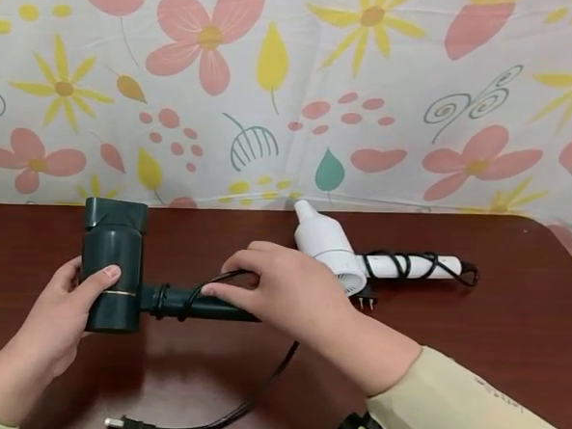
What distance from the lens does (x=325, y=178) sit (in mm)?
748

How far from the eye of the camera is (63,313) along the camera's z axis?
0.371 m

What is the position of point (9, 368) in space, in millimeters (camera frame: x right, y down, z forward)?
(-227, 145, 333)

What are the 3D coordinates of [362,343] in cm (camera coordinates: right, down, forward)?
(5.7, 11.2, 38.4)

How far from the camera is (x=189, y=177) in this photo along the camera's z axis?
2.311 ft

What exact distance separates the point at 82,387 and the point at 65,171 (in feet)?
1.196

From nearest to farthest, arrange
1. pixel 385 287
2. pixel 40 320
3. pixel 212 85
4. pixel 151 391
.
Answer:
pixel 40 320, pixel 151 391, pixel 212 85, pixel 385 287

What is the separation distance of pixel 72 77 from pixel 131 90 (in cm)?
7.6

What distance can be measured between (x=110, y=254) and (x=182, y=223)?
0.391 metres

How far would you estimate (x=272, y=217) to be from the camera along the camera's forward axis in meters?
0.796

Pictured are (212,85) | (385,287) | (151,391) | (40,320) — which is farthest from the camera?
(385,287)

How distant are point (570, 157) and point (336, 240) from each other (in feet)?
1.185

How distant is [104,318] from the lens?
409 mm

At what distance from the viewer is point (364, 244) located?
2.713 ft

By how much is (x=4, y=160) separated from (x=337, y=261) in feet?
1.671

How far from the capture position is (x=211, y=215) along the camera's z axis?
81.5cm

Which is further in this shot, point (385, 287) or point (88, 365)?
point (385, 287)

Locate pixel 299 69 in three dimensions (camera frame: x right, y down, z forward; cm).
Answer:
(1.2, -19.4, 59.9)

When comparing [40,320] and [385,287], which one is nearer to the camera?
[40,320]

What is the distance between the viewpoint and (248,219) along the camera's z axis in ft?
2.631

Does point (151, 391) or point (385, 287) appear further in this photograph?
point (385, 287)

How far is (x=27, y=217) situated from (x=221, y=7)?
56.4 cm

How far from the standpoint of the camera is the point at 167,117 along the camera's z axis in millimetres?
619
